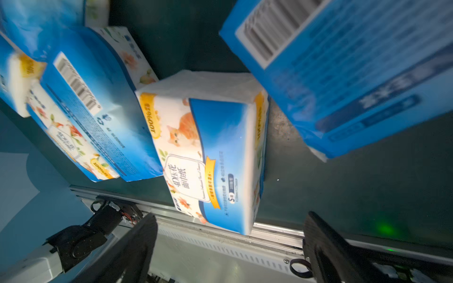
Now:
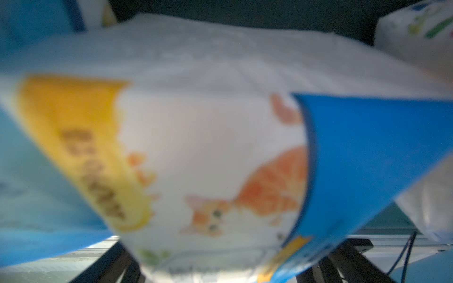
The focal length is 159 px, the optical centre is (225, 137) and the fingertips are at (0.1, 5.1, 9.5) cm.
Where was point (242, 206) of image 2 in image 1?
[181, 132]
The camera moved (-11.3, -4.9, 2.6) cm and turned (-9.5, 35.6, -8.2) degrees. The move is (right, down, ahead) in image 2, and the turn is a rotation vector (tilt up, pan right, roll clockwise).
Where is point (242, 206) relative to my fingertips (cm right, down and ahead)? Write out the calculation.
In image 1: (181, 132)
Lens distortion: small
With the camera's turn undone = (181, 132) rotated by (9.5, -35.6, 8.2) degrees = (29, 74)
Shift in x = 29 - 242 = -213 px
Pixels from centre = 29 - 225 = -196 px
Depth = (focal length * move right - pixels from centre * move ahead) / shift = (159 * (-11.3) - (-196) * 2.6) / (-213) = (-1796.7 - (-509.6)) / (-213) = -1287.1 / (-213) = 6.0 cm
Right of the camera = (x - centre x) * depth / focal length = (242 - 225) * 6.0 / 159 = 0.6 cm
Down from the camera = (y - centre y) * depth / focal length = (206 - 137) * 6.0 / 159 = 2.6 cm
From the fingertips = (right, down, depth) - fingertips = (0.6, 2.6, 6.0) - (0.1, 5.1, 9.5) = (0.5, -2.5, -3.5) cm
Between the fingers? no
